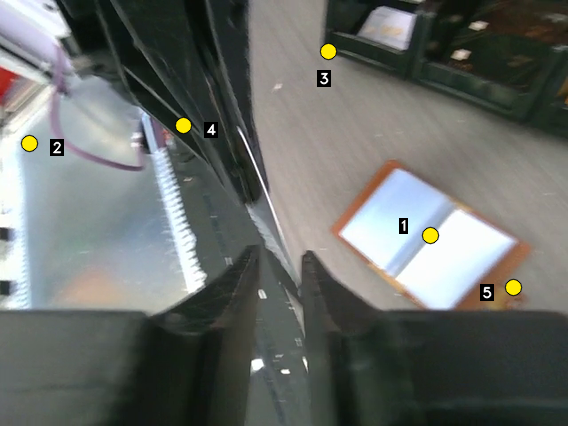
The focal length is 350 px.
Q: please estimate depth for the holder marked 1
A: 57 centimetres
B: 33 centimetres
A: B
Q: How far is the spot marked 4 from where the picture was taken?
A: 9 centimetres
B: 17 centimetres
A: B
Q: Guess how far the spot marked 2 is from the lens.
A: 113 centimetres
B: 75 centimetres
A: B
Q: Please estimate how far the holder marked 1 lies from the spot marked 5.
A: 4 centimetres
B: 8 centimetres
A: B
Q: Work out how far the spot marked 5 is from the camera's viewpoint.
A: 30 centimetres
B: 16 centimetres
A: A
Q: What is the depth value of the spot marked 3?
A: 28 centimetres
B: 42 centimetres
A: B
